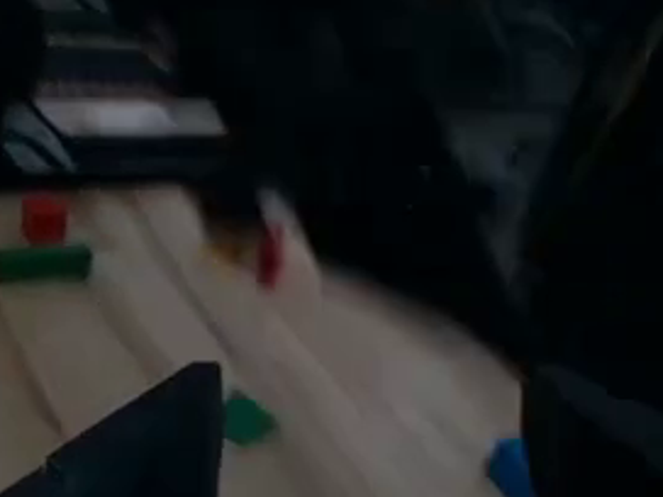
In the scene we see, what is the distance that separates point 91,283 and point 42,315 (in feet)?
0.183

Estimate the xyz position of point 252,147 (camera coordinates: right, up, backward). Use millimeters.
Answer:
(-26, 32, -253)

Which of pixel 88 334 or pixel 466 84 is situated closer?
pixel 466 84

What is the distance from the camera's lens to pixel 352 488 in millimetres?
510

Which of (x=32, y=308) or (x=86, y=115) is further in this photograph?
(x=86, y=115)

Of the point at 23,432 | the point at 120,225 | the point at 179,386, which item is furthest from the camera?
the point at 120,225

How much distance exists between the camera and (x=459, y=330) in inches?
11.34

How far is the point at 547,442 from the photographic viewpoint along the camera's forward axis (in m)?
0.098

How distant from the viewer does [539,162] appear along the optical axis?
3.552 metres

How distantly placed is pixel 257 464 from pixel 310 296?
0.695 ft

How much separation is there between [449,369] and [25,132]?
42.0 centimetres

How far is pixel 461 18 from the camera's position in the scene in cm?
30.9

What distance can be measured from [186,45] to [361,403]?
335 mm

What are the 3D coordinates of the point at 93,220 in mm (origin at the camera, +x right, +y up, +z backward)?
(-207, 24, -681)

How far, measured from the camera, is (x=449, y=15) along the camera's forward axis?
30.9 centimetres

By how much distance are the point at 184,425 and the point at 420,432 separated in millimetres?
514

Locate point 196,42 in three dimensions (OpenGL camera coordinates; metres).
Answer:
(-0.057, 0.086, -0.329)

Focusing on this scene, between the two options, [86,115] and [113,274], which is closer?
[113,274]

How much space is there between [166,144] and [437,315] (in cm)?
57.7

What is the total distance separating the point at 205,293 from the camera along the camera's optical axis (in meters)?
0.644

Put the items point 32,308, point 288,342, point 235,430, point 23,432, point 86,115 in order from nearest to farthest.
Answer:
point 23,432 < point 235,430 < point 32,308 < point 288,342 < point 86,115

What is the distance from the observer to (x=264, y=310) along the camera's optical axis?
2.120ft

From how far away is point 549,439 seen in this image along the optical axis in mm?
97
